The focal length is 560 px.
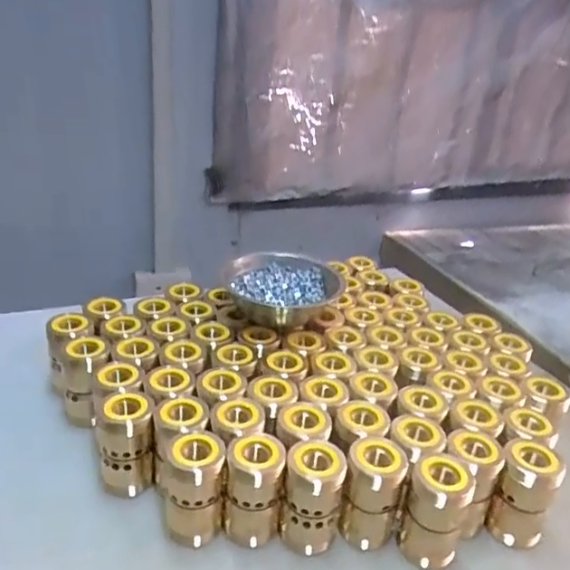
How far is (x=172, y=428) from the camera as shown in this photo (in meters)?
0.409

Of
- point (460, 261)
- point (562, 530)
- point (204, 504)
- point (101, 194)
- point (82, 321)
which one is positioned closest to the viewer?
point (204, 504)

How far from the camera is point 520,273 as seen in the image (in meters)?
0.984

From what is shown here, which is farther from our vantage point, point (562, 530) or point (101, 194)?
point (101, 194)

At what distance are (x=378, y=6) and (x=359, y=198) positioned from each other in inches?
13.48

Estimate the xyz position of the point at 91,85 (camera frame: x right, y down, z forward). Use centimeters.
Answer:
(-15.6, -16.1, 45.2)

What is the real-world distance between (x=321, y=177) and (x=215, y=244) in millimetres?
232

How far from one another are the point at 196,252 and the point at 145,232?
0.323 ft

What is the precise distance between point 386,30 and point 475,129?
0.296 metres

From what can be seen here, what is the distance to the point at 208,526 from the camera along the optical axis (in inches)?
15.56

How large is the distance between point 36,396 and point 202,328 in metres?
0.166

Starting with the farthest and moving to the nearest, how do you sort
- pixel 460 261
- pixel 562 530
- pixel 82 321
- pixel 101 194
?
pixel 460 261 > pixel 101 194 > pixel 82 321 > pixel 562 530

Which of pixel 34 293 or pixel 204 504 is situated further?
pixel 34 293

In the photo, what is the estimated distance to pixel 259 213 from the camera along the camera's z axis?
1003 millimetres

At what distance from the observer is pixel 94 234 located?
2.951 ft

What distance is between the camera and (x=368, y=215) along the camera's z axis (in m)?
1.126

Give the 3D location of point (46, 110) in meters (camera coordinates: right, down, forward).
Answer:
(-0.224, -0.163, 0.526)

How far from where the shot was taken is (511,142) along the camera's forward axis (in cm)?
123.4

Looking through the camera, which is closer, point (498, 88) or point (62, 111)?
point (62, 111)

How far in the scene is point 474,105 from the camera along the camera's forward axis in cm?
112.3

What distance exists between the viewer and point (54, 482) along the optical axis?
444mm

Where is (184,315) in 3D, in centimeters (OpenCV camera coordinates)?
(-10.3, 3.1, 57.4)

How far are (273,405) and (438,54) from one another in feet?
2.913
